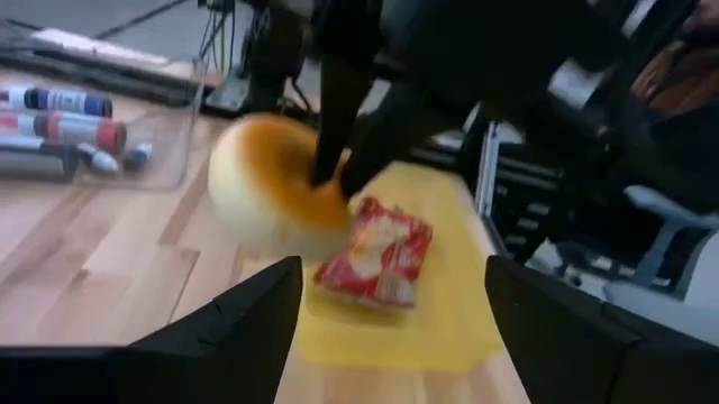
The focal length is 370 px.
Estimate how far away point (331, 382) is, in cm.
29.7
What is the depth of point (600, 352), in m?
0.062
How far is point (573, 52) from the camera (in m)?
0.098
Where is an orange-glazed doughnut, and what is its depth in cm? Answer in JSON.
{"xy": [288, 218], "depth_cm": 14.2}
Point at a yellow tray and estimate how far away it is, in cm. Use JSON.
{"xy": [438, 337], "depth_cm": 35.0}
